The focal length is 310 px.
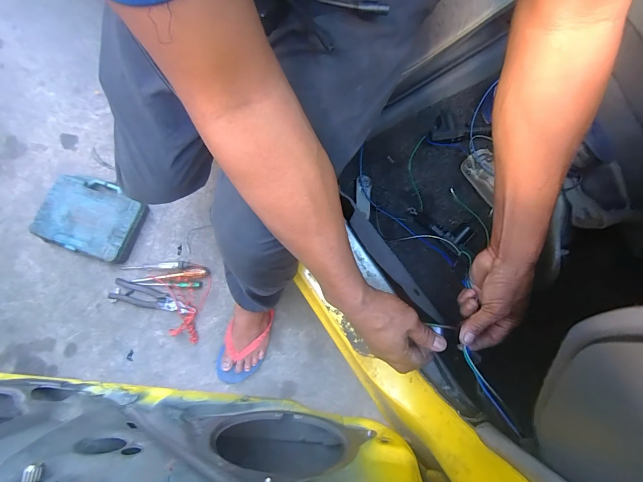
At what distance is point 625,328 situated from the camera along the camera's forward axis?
0.142 m

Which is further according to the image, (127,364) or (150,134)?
(127,364)

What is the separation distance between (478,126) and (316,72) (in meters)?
0.466

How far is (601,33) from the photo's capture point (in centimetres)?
25.6

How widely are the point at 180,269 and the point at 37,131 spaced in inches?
22.51

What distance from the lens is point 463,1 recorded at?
412 millimetres

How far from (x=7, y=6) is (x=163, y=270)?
93.8cm

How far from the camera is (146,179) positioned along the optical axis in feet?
1.612

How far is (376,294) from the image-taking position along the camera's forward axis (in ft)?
1.206

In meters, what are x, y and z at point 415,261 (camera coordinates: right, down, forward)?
(0.184, 0.041, 0.616)

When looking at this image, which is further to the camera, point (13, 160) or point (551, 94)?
point (13, 160)

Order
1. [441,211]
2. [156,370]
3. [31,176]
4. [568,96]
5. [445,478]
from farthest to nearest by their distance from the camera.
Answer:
1. [31,176]
2. [156,370]
3. [441,211]
4. [445,478]
5. [568,96]

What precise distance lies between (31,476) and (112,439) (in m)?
0.130

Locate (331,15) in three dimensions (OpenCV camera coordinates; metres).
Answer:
(0.010, -0.222, 0.310)

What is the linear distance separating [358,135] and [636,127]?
1.928 feet

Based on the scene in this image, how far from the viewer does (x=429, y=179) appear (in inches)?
25.24

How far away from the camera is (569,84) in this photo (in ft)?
0.905

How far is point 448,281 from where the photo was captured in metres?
0.619

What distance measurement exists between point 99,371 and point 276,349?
0.435 m

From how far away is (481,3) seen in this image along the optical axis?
16.39 inches

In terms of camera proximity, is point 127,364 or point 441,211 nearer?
point 441,211

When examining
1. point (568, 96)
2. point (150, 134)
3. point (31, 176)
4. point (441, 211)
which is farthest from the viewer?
point (31, 176)

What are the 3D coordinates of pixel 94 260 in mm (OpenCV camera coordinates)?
(-591, 51, 823)
